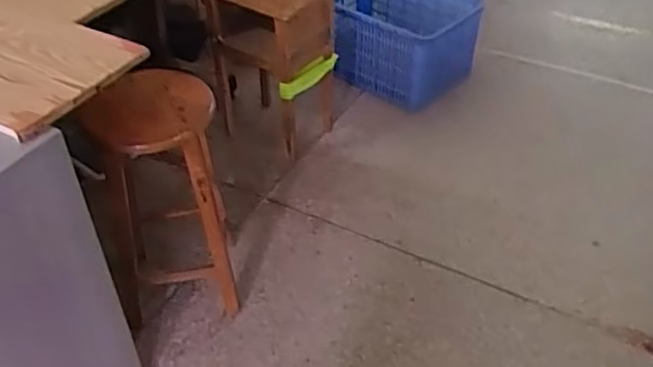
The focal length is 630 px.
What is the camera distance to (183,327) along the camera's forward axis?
1.72m

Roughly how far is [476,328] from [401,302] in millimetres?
215

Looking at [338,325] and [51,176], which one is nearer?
[51,176]

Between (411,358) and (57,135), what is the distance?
1.02 metres

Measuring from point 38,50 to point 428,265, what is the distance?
1.20 metres

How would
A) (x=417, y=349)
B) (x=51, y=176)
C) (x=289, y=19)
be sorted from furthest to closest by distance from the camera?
(x=289, y=19) → (x=417, y=349) → (x=51, y=176)

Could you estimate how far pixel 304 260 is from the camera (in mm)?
1919

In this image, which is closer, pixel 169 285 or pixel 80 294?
pixel 80 294

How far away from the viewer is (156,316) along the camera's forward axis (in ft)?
5.59

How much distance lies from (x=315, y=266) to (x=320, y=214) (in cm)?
22.7

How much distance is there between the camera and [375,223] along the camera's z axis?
201.5 cm

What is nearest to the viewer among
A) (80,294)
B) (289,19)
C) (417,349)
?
(80,294)

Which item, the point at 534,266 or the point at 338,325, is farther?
the point at 534,266

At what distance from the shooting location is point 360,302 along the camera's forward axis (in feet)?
5.72

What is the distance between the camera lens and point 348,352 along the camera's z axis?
1.60 metres

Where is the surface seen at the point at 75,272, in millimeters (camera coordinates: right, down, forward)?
(-472, 168, 1188)

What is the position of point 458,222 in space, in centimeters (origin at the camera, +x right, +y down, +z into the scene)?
(42.3, 12.5, 202.4)

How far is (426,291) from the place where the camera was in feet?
5.89

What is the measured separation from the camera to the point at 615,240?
1900 mm

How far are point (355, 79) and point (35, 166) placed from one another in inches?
72.73

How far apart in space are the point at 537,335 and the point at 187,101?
1075mm

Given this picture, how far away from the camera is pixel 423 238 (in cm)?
194.4

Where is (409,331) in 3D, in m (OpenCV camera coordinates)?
(0.220, 0.393, 1.668)
